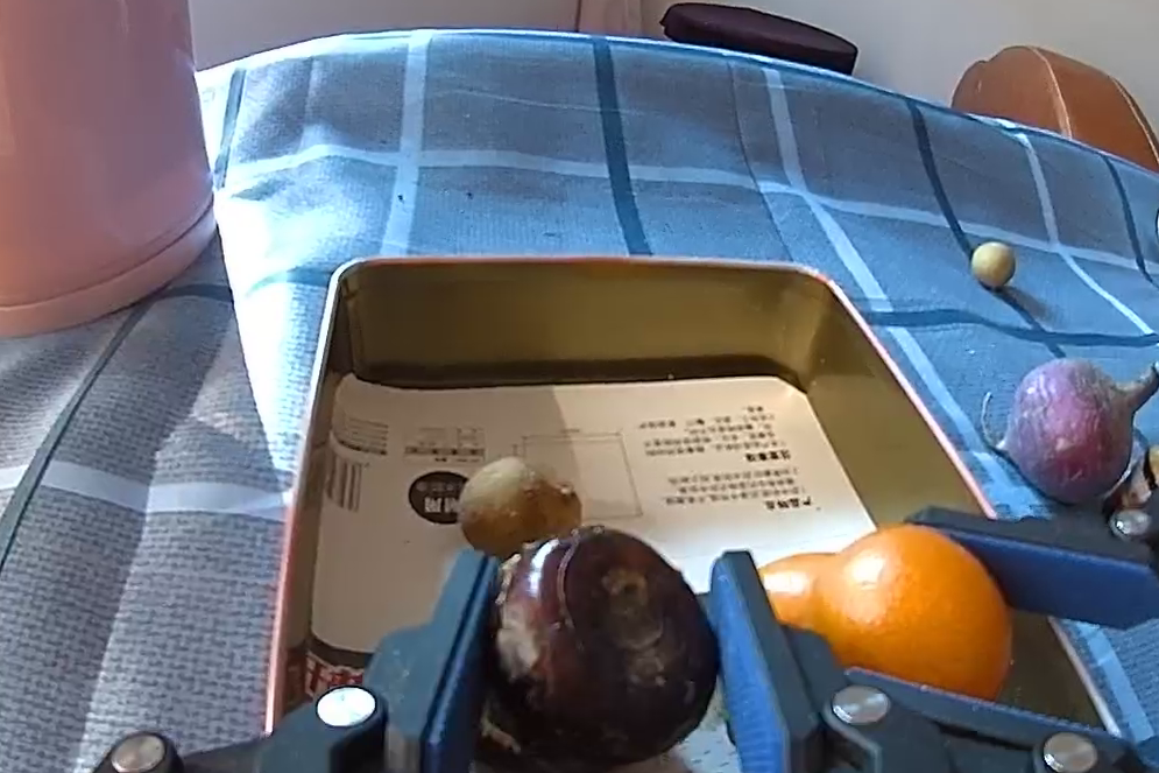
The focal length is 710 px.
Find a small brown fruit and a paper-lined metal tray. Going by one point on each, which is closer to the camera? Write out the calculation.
Small brown fruit: pixel (514, 504), depth ≈ 15.9 cm
Paper-lined metal tray: pixel (578, 282), depth ≈ 20.9 cm
Comparison: 15.9 < 20.9
Closer to the camera: small brown fruit
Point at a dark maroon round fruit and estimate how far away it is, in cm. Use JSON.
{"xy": [613, 679], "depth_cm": 9.5}
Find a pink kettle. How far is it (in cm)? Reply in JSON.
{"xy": [42, 37], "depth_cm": 16.8}
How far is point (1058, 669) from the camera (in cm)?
11.8
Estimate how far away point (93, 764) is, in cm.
10.9
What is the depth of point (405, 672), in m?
0.09
